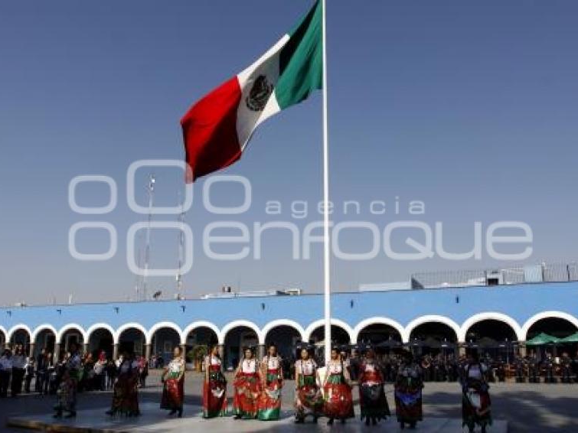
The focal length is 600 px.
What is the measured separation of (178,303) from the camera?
4154cm

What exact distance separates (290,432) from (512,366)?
21397 mm

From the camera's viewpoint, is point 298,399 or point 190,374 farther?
point 190,374

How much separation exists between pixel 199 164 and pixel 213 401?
17.0 ft

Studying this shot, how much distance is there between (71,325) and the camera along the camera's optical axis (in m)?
45.9

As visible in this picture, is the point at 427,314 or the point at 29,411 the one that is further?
the point at 427,314

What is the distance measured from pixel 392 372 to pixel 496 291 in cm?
748

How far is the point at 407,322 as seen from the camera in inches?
1316

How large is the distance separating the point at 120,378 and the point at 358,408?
230 inches

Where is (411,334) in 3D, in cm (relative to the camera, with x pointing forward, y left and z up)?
(3424, -694, -670)

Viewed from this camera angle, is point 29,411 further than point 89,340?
No

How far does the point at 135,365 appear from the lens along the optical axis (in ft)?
45.4

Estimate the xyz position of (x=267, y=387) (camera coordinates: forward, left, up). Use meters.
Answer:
(12.86, 0.46, -3.64)

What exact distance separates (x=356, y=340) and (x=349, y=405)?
2278cm

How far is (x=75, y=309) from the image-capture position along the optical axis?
46074 mm

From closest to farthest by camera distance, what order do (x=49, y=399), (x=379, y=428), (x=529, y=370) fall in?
(x=379, y=428), (x=49, y=399), (x=529, y=370)

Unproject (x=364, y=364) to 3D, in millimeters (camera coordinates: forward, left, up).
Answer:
(12613, -1582, -3092)

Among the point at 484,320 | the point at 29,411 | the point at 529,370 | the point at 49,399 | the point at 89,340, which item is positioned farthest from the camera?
the point at 89,340

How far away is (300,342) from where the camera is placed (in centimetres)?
3179

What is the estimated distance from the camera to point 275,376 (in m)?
13.0

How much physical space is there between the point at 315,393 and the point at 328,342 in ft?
4.27

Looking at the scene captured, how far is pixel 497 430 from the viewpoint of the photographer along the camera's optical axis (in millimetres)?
11035

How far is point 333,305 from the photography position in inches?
1401
